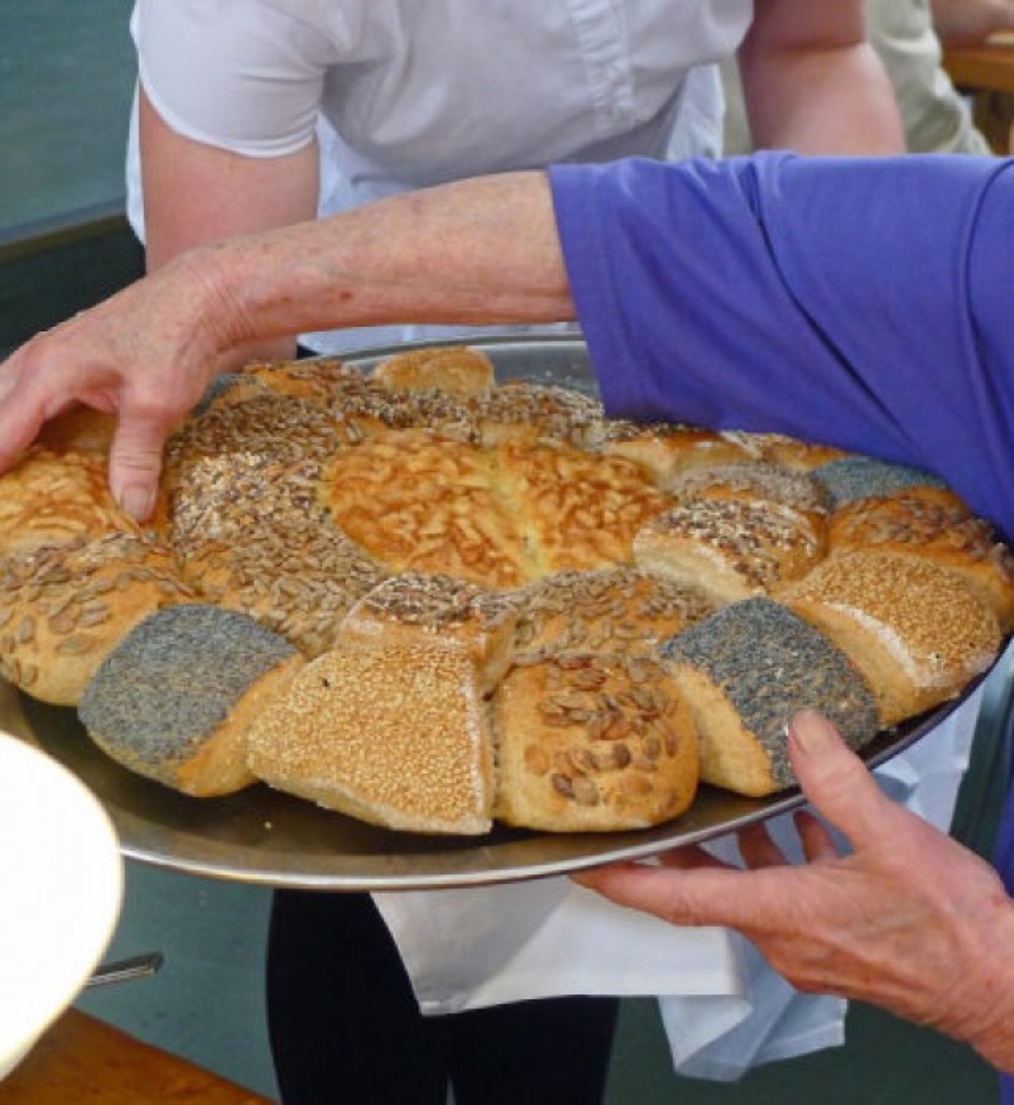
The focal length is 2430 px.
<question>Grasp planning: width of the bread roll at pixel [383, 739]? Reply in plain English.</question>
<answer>Maybe 9.5 cm.</answer>
